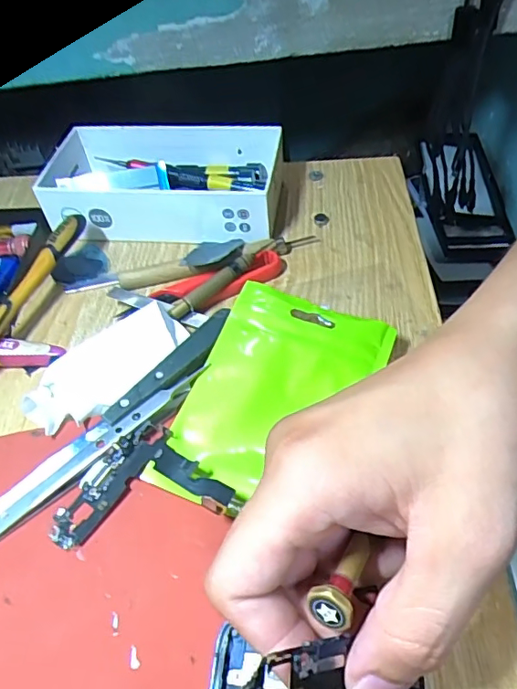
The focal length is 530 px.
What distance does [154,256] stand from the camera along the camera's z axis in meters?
0.354

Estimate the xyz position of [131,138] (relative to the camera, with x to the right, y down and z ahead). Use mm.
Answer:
(-93, -151, 386)

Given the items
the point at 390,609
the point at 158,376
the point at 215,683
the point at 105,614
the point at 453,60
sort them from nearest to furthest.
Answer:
the point at 390,609 → the point at 215,683 → the point at 105,614 → the point at 158,376 → the point at 453,60

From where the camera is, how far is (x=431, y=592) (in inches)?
5.85

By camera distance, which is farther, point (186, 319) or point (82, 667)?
point (186, 319)

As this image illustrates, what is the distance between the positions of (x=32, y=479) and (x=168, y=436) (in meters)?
0.064

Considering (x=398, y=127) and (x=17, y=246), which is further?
(x=398, y=127)

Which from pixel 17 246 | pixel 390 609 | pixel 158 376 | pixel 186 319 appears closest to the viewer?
pixel 390 609

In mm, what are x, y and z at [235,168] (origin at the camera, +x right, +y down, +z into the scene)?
(-17, -129, 387)

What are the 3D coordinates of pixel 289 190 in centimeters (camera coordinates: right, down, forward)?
(2.3, -11.3, 38.7)

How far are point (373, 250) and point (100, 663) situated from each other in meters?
0.261

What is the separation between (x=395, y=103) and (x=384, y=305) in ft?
2.975

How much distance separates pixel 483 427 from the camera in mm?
154

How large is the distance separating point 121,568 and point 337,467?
11.3 cm

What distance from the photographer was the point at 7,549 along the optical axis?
220 millimetres

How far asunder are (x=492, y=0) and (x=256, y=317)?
374 mm

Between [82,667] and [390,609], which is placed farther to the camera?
[82,667]

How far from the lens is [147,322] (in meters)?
0.278

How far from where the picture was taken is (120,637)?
19.7 centimetres

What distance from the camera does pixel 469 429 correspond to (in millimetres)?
154

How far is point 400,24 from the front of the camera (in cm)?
45.9

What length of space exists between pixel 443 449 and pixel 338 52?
0.460m

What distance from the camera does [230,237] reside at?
1.133ft
